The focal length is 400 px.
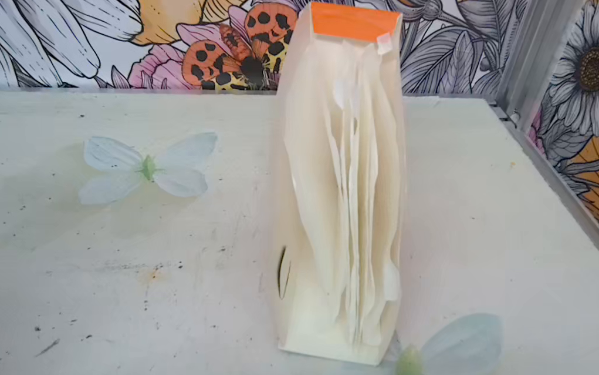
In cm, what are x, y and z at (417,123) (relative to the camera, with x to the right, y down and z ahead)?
(12.0, -5.8, 38.7)

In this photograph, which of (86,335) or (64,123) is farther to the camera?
(64,123)

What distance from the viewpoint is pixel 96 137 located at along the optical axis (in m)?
0.356

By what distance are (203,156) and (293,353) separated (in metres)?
0.185

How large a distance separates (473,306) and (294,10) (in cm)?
32.1

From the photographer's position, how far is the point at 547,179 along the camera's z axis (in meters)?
0.327

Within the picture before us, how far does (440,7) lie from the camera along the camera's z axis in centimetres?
41.7

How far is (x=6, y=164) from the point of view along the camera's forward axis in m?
0.330

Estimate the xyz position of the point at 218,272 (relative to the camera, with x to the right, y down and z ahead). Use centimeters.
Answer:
(-4.9, 5.1, 25.2)

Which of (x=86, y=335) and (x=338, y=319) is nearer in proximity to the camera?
(x=338, y=319)

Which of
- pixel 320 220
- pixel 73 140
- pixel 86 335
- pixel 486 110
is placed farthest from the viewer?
pixel 486 110

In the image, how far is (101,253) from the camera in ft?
0.866

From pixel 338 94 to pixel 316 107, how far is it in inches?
0.44

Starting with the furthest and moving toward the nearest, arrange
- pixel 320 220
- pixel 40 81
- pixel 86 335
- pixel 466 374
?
pixel 40 81
pixel 86 335
pixel 466 374
pixel 320 220

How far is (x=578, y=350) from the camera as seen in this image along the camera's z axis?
8.25 inches

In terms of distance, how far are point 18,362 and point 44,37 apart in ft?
1.061

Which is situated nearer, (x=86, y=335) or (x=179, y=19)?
(x=86, y=335)

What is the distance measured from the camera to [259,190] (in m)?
0.311

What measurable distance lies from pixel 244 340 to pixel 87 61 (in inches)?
13.85

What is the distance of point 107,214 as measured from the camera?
0.953 feet

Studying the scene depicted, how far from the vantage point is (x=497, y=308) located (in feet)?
0.757

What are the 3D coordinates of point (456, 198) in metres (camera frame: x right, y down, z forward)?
(0.128, 0.009, 0.306)

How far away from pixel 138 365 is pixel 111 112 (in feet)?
0.809
